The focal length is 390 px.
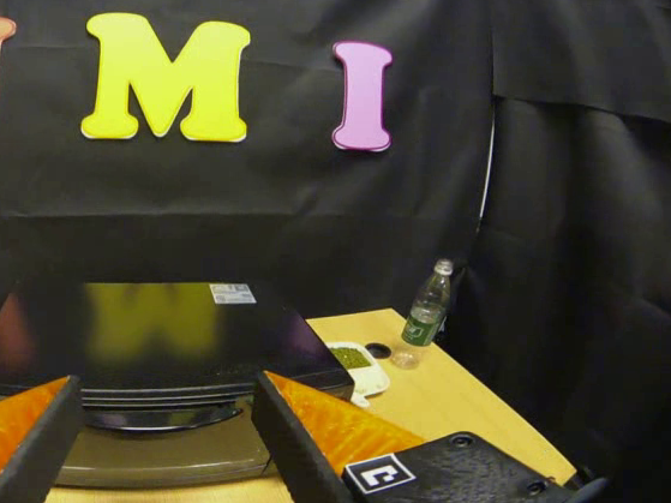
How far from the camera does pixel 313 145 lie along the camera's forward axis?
0.78 metres

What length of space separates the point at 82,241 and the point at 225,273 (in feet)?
0.98

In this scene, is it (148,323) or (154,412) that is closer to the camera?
(154,412)

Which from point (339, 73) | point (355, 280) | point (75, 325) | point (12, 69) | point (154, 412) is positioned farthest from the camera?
point (355, 280)

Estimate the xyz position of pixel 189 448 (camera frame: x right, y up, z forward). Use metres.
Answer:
(-0.112, -0.209, 0.293)

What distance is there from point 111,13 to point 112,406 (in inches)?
29.06

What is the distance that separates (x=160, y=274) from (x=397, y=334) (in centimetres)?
49.5

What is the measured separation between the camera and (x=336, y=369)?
32.7 centimetres

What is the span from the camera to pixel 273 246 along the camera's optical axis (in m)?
0.80

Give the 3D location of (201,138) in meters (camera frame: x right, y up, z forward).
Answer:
(-0.245, 0.244, 0.664)

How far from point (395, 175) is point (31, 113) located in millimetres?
790

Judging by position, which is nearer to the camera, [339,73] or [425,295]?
[425,295]

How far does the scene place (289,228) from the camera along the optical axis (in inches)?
31.66

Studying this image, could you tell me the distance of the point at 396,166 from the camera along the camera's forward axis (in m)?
0.89

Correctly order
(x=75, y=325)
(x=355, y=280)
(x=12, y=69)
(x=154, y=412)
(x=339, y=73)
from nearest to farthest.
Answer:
(x=154, y=412) → (x=75, y=325) → (x=12, y=69) → (x=339, y=73) → (x=355, y=280)

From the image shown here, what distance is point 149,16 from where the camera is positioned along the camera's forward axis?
1.770ft

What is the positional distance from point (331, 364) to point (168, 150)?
53.9 cm

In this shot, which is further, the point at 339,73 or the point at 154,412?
the point at 339,73

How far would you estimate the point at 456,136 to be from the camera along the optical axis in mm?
966

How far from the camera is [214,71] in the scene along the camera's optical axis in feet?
2.10

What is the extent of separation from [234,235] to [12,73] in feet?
1.88

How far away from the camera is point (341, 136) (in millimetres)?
799

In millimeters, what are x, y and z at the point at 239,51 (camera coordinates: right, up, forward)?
(-158, 449, 650)
